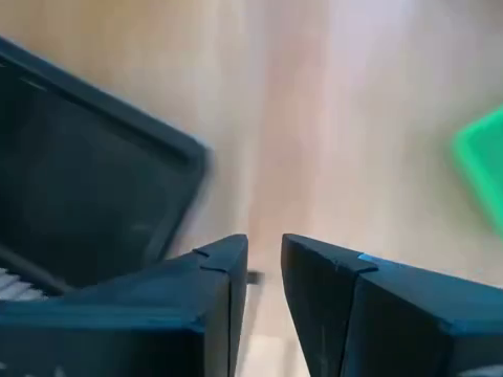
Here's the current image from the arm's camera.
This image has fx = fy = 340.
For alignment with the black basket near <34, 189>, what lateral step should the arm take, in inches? 8.0 in to the left
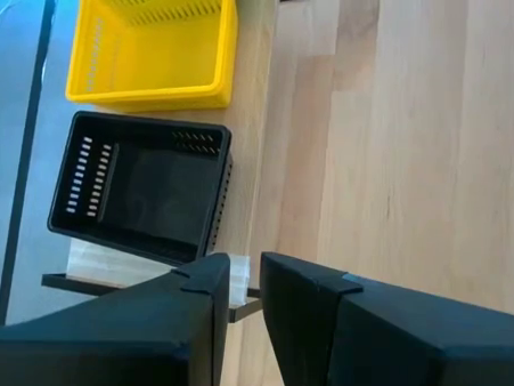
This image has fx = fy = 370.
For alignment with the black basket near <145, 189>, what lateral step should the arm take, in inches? 3.0 in to the left
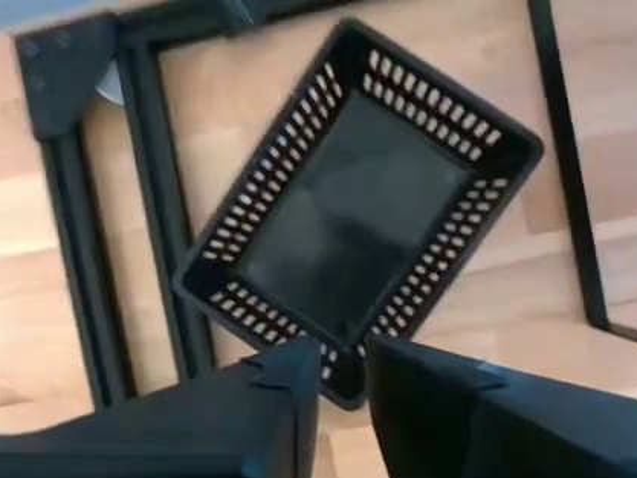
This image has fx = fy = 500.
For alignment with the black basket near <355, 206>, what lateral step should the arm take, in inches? 1.0 in to the right
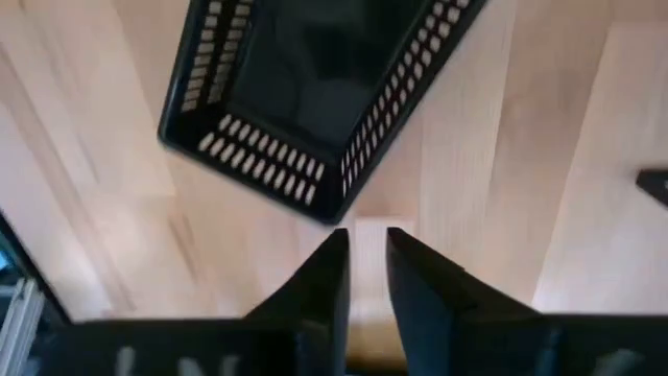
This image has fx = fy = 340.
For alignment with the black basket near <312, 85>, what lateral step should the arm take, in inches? 1.0 in to the left
